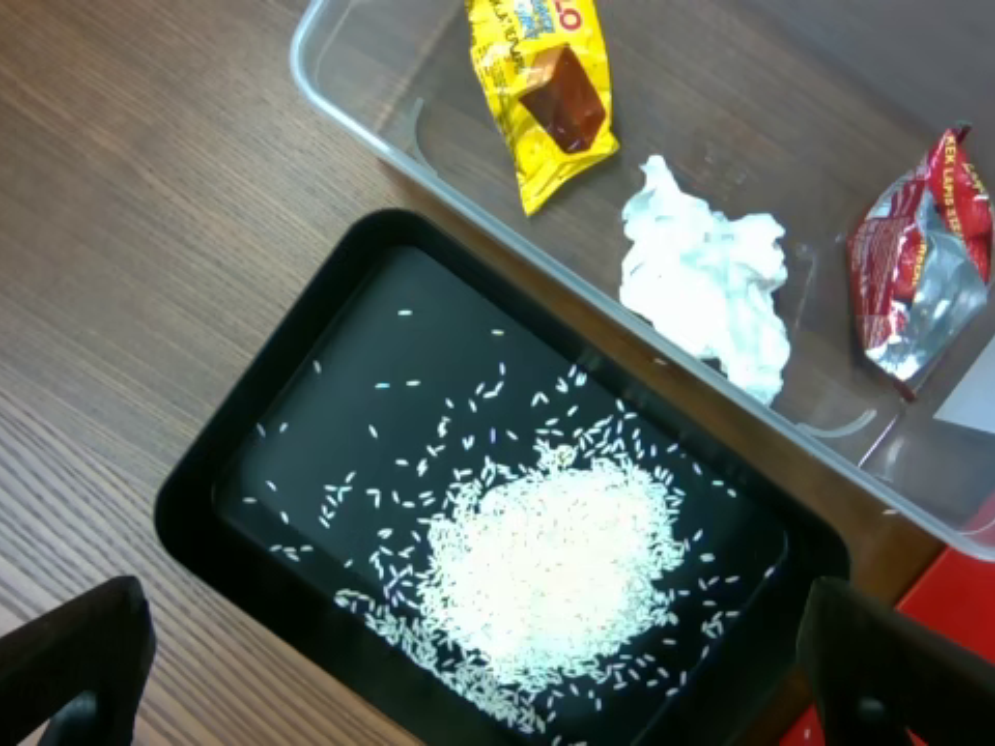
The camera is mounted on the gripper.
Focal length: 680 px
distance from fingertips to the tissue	23.8 centimetres.
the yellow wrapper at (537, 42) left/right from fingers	Right 2.2 centimetres.
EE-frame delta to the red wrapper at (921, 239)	Right 18.2 centimetres, up 0.1 centimetres, forward 20.4 centimetres.
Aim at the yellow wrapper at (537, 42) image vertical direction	Up.
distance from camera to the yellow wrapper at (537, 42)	27.2 centimetres.
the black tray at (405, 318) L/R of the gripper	Left.
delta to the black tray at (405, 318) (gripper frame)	Left 3.8 centimetres, down 4.8 centimetres, forward 23.8 centimetres.
